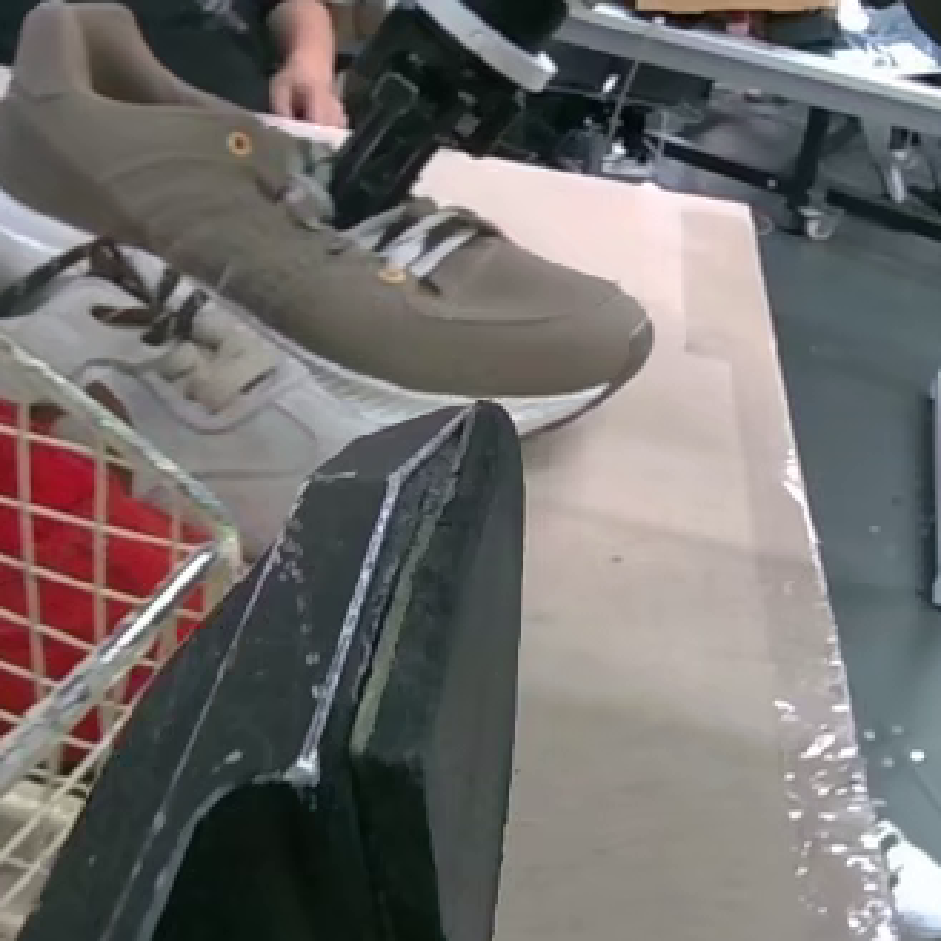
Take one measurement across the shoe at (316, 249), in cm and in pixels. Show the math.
Physical size ≈ 21.3 cm
Endpoints: (0, 100), (613, 390)
Size in pixels = √((613 - 0)² + (390 - 100)²) = 678 px
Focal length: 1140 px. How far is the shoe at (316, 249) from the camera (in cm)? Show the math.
Distance = focal length · physical size / size in pixels = 1140 · 21.3 / 678 = 35.8 cm
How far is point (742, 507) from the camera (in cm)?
38.6
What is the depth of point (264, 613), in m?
0.06
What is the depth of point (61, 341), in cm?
31.4
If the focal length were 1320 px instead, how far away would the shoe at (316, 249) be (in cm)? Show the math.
Distance = focal length · physical size / size in pixels = 1320 · 21.3 / 678 = 41.5 cm
